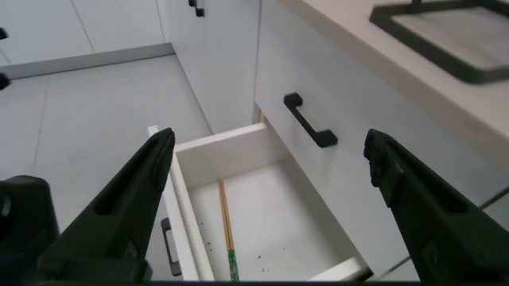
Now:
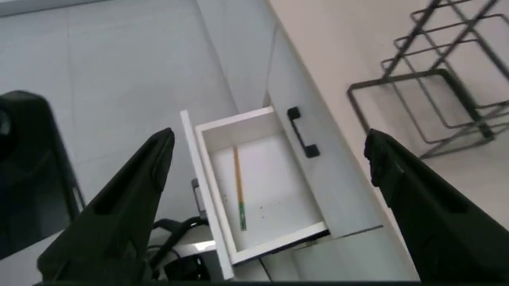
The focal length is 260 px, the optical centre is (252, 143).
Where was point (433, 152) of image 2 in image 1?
out of view
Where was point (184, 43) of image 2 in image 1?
[166, 100]
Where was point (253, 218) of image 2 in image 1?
[249, 272]
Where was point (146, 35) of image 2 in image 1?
[127, 95]
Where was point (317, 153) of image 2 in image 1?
[334, 141]
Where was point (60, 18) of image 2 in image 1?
[40, 85]
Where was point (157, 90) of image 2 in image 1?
[134, 146]
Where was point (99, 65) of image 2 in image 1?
[72, 124]
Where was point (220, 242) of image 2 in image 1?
out of view
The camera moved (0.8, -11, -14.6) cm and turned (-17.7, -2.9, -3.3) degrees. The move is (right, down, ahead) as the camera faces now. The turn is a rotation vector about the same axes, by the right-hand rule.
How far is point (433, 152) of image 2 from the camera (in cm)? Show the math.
Same point in image 1: out of view, so can't triangulate
Depth by eye ≈ 29.6 cm
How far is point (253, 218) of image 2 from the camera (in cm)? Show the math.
Same point in image 1: (249, 272)
Lens distortion: small
Corrected for the turn = (249, 272) rotated by (17.7, 2.9, 3.3) degrees = (257, 183)
Shift in y = 183 - 218 = -35 px
Pixels from centre = 183 - 143 = 40 px
Depth = (focal length · move down - pixels from centre · move ahead) / shift = (260 · (-11) - 40 · (-14.6)) / (-35) = (-2860 - (-584)) / (-35) = -2276 / (-35) = 65.0 cm
